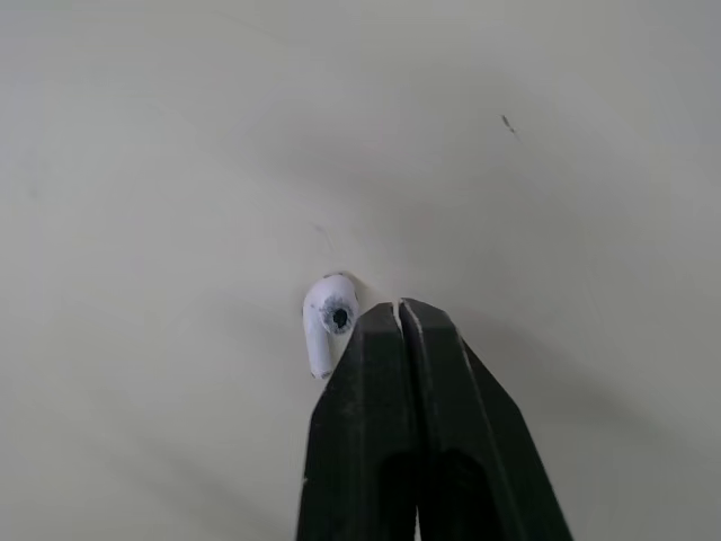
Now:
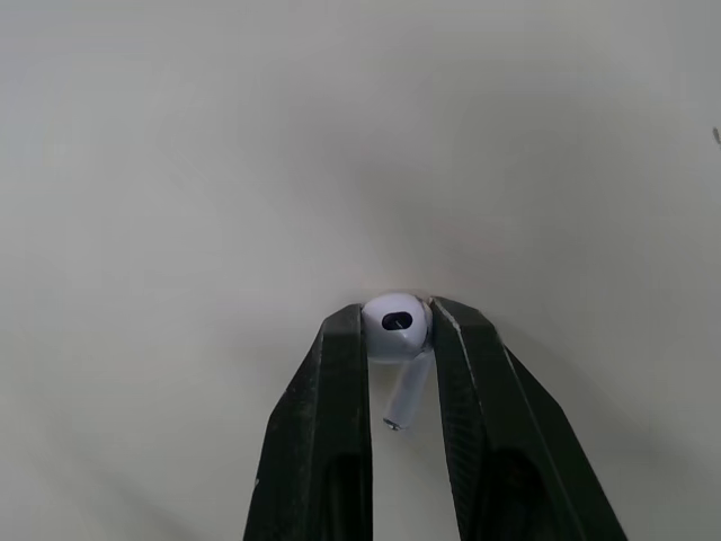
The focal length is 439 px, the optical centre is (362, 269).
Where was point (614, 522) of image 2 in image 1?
on the gripper
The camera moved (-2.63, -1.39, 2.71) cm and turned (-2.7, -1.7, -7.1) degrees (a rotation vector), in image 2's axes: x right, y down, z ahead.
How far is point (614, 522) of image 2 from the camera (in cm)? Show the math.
In image 1: it moves with the camera, so can't triangulate
Depth ≈ 5.5 cm
